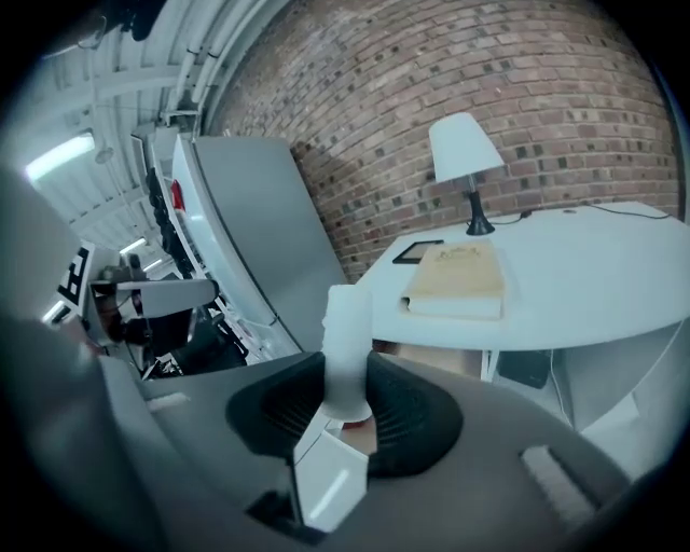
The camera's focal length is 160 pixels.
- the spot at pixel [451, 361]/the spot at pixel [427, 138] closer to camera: The spot at pixel [451, 361].
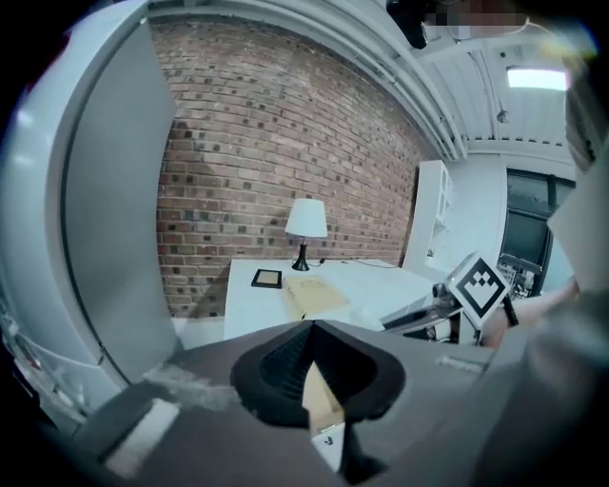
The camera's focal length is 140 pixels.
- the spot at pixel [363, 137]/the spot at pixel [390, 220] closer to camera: The spot at pixel [363, 137].
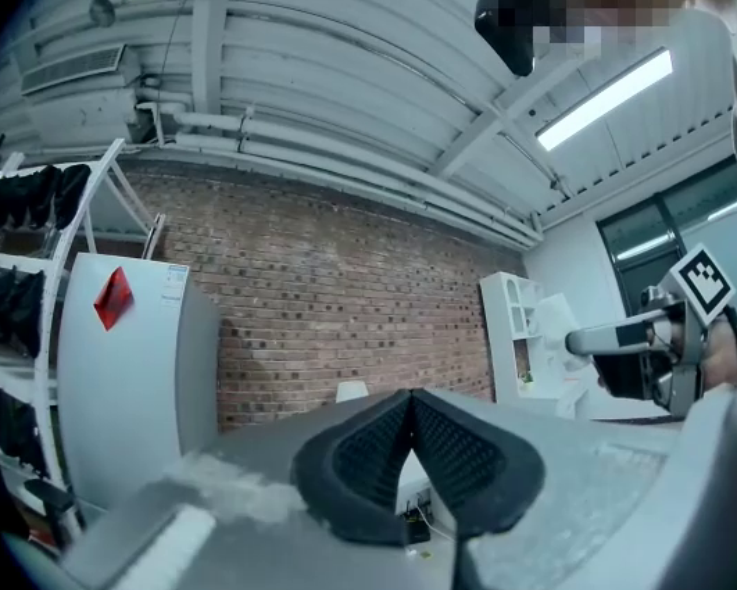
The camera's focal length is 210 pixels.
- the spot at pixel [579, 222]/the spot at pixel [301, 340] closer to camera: The spot at pixel [301, 340].
